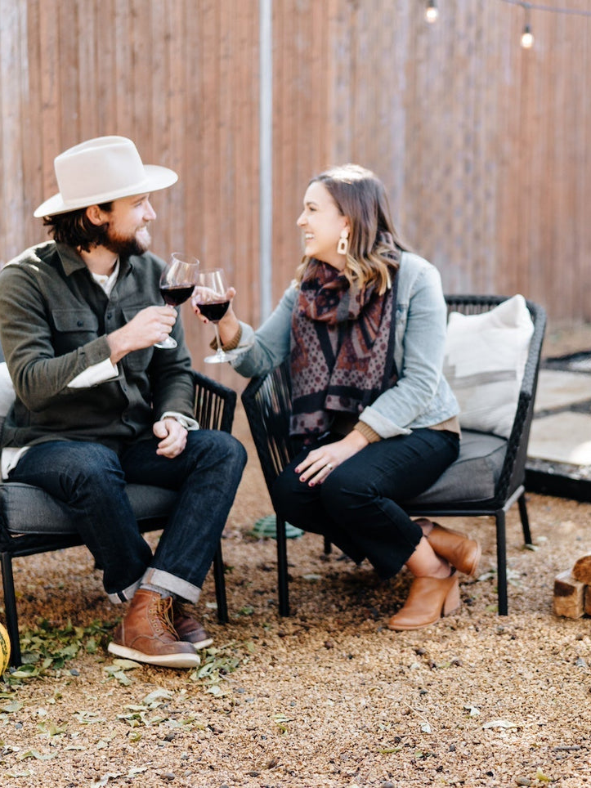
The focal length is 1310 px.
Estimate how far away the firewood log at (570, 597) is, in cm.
340.6
